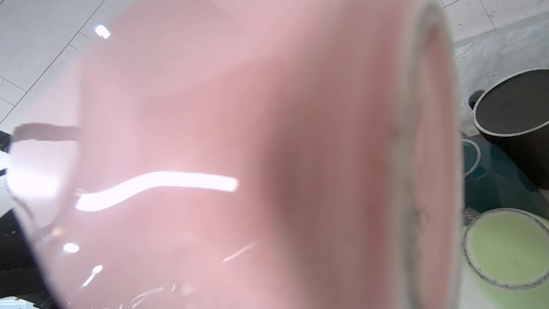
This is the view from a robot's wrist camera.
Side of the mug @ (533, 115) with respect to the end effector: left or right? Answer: right
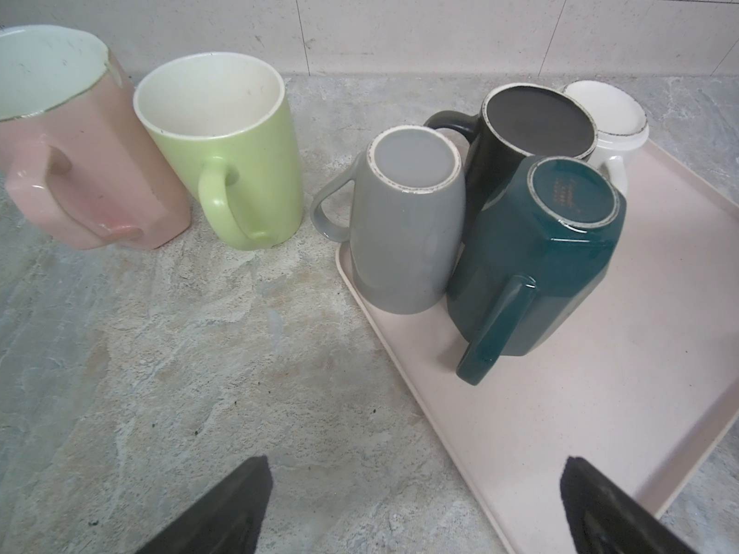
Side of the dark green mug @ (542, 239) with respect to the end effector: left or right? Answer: right
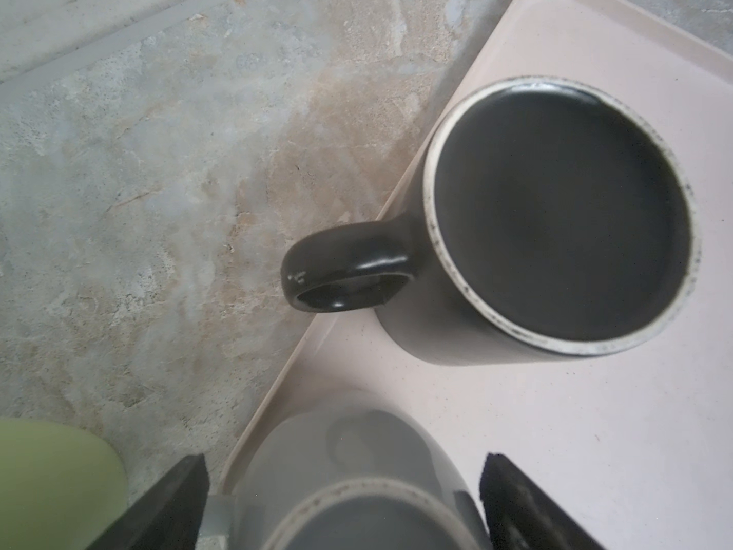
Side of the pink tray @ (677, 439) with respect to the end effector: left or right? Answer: right
